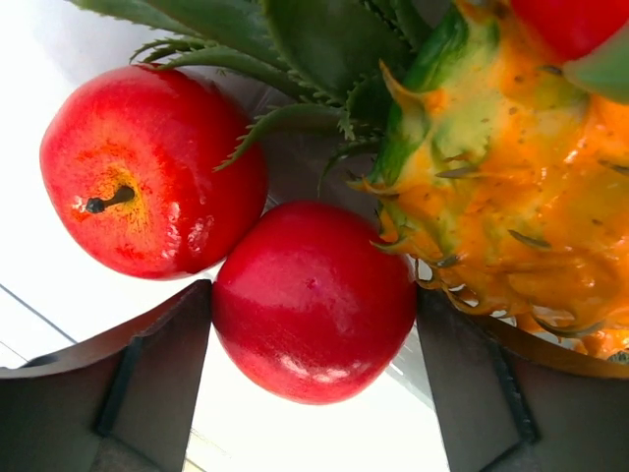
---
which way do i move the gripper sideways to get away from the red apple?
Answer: right
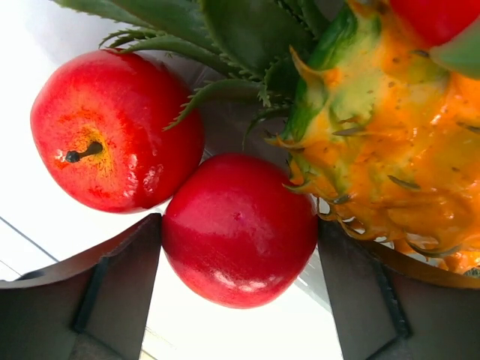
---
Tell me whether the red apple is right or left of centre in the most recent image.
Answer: left
